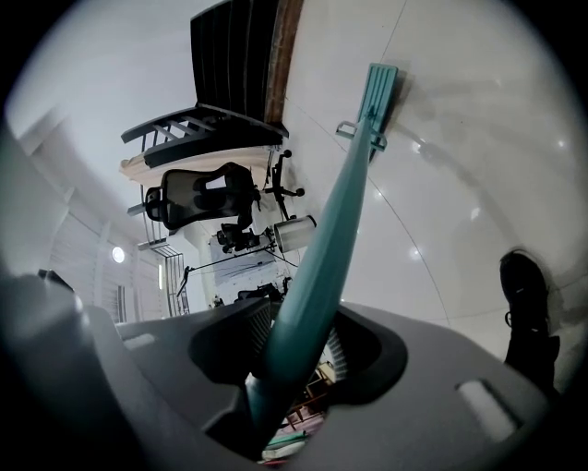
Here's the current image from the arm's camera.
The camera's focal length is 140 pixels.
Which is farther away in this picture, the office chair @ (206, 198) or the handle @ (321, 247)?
It's the office chair.

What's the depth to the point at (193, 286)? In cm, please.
Around 326.9 cm.

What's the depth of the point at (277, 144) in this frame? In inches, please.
The depth is 43.8 in.

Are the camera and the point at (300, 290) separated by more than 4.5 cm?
Yes

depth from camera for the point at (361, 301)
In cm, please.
I'd estimate 66.5 cm.

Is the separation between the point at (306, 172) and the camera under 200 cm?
Yes

